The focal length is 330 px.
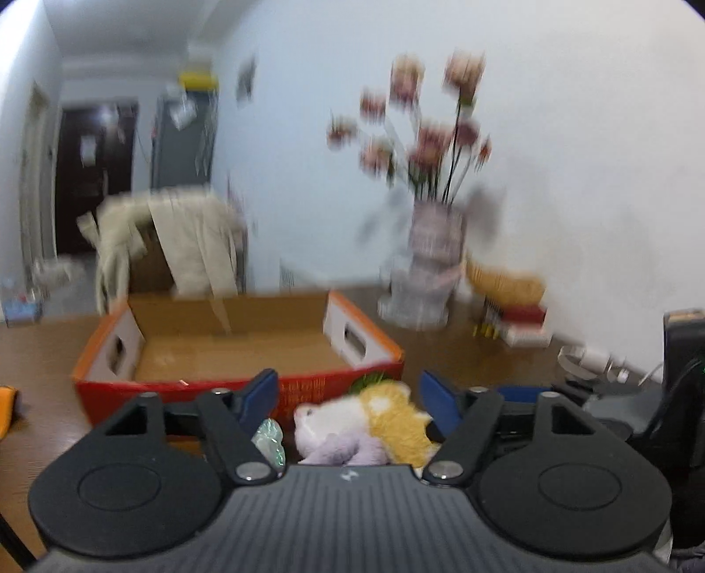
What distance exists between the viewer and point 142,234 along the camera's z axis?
0.934 metres

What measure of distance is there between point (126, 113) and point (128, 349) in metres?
4.671

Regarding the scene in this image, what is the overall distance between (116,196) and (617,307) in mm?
4944

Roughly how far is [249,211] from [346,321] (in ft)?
5.740

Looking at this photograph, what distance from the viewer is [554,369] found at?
1.557 feet

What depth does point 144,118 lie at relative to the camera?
334.1cm

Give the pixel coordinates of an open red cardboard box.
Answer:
[229, 347]

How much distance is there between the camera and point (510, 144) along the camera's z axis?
0.658 m

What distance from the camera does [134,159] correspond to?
11.381ft

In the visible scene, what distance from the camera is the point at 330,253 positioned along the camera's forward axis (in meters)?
1.309

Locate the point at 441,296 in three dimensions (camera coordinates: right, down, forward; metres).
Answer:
(0.172, 0.005, 0.618)

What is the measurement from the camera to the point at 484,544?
0.122 ft

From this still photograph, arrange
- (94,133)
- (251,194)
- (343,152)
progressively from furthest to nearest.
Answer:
(94,133)
(251,194)
(343,152)

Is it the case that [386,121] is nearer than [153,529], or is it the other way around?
[153,529]

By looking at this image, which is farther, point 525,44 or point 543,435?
point 525,44

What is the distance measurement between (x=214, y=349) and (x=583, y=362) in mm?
622

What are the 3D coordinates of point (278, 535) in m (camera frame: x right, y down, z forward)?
(-0.012, 0.038, 0.041)

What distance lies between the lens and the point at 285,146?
5.022ft
